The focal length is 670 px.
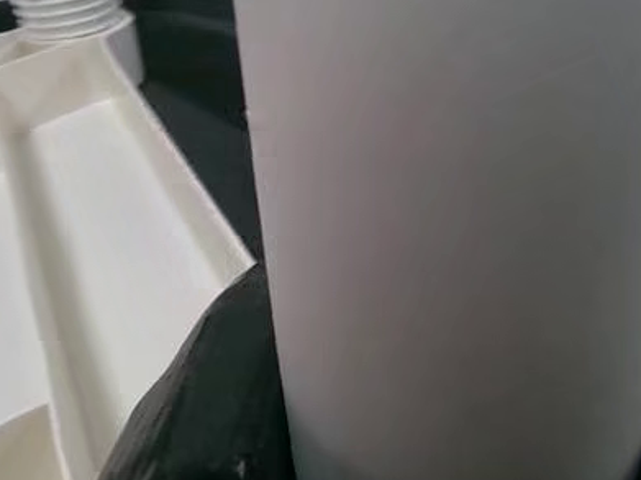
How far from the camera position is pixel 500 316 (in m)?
0.05

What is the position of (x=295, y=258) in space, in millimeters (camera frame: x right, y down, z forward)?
(-2, 1, 55)

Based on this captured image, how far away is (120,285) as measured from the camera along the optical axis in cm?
23.5

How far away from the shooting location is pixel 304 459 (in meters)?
0.06

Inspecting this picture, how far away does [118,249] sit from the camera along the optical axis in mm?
254

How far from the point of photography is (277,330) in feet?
0.20

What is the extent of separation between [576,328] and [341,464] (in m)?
0.02

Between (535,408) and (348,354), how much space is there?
0.02 m

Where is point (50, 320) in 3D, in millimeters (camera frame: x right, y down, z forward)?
(-83, 25, 215)

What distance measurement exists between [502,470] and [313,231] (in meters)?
0.03

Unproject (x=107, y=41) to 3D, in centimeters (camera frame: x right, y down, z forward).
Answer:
(-11.5, -10.8, 36.3)

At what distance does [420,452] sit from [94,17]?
1.179 feet

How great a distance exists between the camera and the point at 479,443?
5.5 cm

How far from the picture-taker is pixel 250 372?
2.45 inches

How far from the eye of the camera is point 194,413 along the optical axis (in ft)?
0.20

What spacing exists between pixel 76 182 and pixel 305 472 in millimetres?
262

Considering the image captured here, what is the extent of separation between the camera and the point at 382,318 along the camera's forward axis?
0.05 m

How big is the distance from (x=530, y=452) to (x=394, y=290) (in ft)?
0.06
